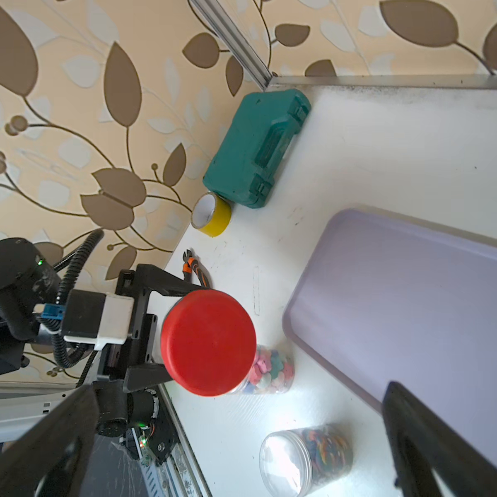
In the end effector's frame, the jar near 307,456's up/down displacement from the approach line is 217 mm down.
The jar near 307,456 lies ahead of the gripper tips, along the gripper axis, by 100 mm.
The lateral correction needed for the red lid is to the left.
